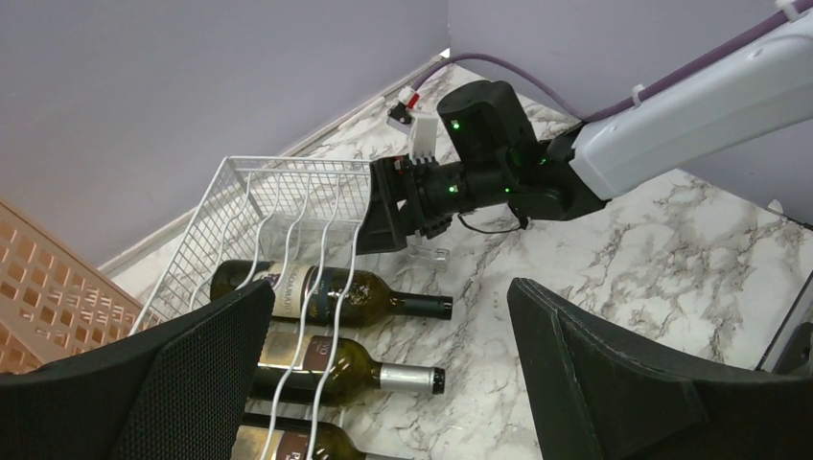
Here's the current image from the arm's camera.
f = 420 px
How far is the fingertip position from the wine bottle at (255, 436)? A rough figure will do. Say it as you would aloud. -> thirty-three centimetres
